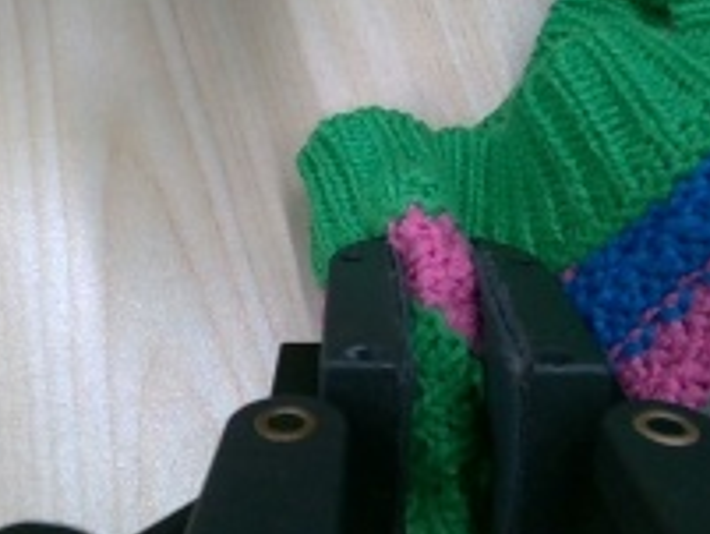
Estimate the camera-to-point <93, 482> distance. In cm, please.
12.2

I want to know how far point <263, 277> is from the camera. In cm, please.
12.9

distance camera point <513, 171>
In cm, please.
9.7

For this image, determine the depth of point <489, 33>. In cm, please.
13.7

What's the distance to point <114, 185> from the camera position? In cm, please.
13.7

